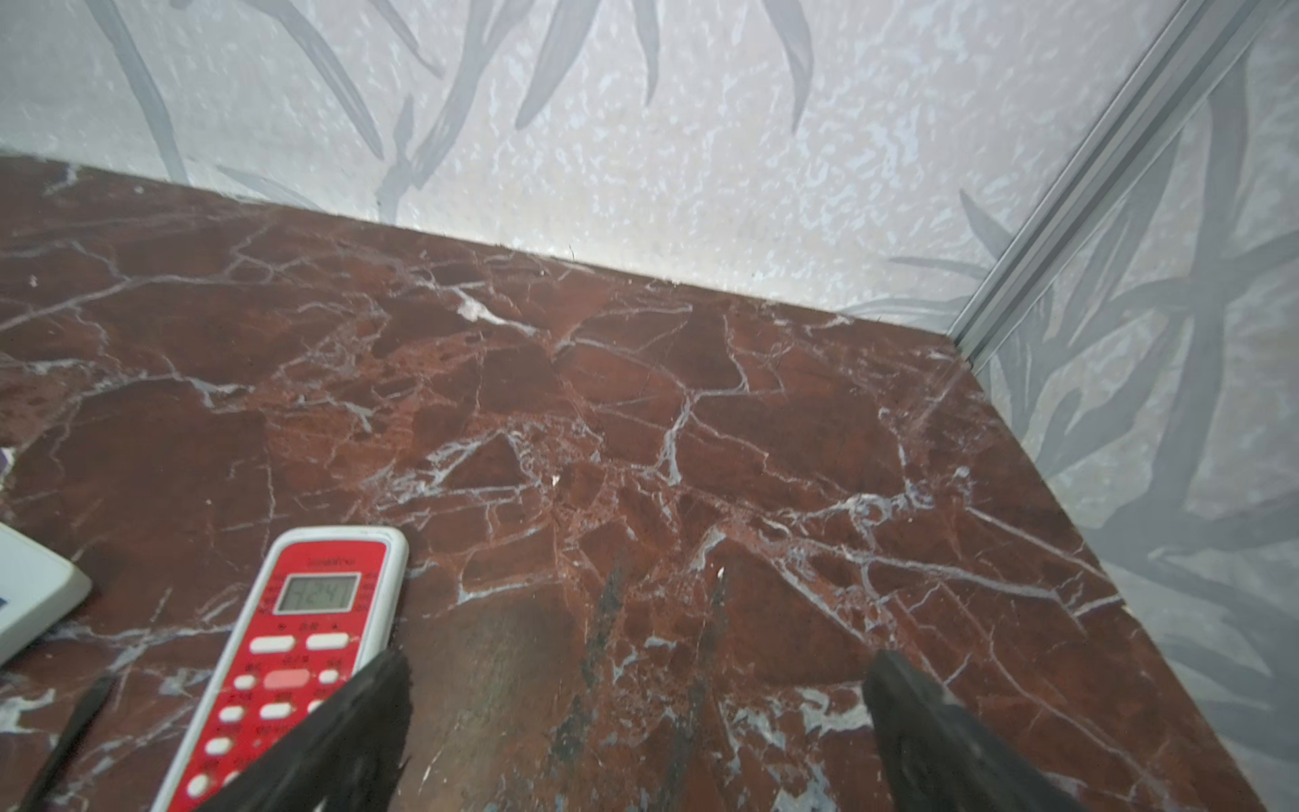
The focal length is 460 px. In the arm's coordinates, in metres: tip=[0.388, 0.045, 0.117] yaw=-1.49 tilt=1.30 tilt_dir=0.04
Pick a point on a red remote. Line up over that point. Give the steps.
Red remote: at (295, 660)
Going straight down, the gripper lands at: (585, 795)
Error right in the image ~ -0.111 m
Error up in the image ~ 0.032 m
Image right, in the arm's axes = (cos(yaw), sin(yaw)) = (cos(-1.49), sin(-1.49)) = (0.081, -0.997)
Image up, in the arm's axes = (-sin(yaw), cos(yaw)) = (0.997, 0.081)
Move = error right * image right + error up * image up = -0.111 * (0.081, -0.997) + 0.032 * (0.997, 0.081) = (0.023, 0.113) m
Target = tip + move = (0.388, 0.045) + (0.023, 0.113) = (0.411, 0.158) m
Distance to move = sqrt(0.023**2 + 0.113**2) = 0.115 m
Lined up already (within 0.02 m)? 0.115 >= 0.02, so no
